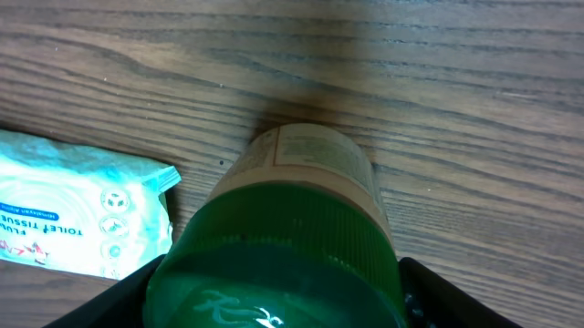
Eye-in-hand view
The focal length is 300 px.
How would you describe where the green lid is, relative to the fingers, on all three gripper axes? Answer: left 0.001 m, up 0.028 m, back 0.026 m
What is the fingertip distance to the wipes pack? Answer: ~0.116 m
